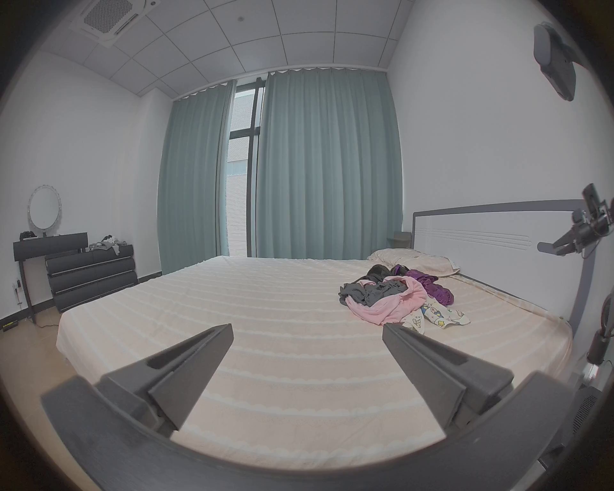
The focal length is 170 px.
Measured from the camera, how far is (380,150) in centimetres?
166.7

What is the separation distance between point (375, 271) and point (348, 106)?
78.78 inches

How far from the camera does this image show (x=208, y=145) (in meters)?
1.805

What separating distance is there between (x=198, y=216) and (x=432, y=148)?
2.647 meters

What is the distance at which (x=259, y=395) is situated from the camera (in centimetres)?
22.9

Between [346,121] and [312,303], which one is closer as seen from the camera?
[312,303]

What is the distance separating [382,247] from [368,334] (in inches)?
62.97

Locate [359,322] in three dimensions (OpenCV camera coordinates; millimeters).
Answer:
(175, 254, 498)

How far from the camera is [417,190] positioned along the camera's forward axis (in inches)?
54.70

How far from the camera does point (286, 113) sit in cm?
169.1

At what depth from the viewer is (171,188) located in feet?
6.259

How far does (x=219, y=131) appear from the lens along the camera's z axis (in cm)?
177.6

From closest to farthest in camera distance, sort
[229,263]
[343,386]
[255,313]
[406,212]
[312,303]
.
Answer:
[343,386], [255,313], [312,303], [229,263], [406,212]

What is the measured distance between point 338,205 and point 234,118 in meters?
1.908

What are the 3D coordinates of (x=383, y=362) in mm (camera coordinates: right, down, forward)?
(180, 275, 314)

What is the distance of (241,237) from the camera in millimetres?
2001

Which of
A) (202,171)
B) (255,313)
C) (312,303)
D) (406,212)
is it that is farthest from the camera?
(202,171)

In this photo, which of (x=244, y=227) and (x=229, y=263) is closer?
(x=229, y=263)

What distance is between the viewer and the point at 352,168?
67.46 inches

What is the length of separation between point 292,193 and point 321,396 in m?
1.792

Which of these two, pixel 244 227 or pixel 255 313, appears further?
pixel 244 227

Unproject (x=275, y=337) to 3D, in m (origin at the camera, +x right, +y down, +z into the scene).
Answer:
(-0.087, 0.260, 0.425)

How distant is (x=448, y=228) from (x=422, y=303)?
845 millimetres
